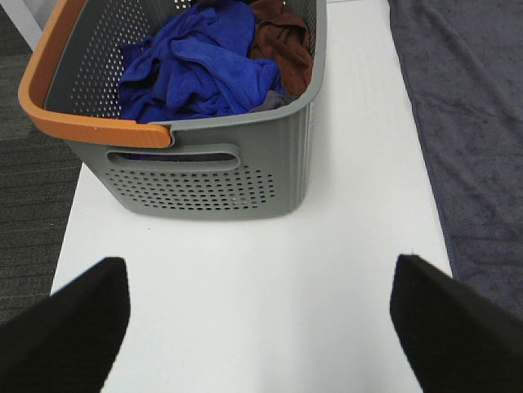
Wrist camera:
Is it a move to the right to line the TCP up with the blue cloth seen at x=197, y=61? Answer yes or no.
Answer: no
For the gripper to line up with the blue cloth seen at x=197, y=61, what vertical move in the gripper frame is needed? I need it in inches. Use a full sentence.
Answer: In the wrist view, the vertical jog that puts the tool tip in line with the blue cloth seen at x=197, y=61 is 1.2 inches up.
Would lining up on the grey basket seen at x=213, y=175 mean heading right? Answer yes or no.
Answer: no
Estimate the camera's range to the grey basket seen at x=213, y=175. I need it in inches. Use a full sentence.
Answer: The photo places the grey basket seen at x=213, y=175 at a depth of 15.2 inches.
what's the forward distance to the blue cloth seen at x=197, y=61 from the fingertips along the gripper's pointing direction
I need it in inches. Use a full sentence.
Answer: The fingertips would come level with the blue cloth seen at x=197, y=61 after a forward move of 15.7 inches.
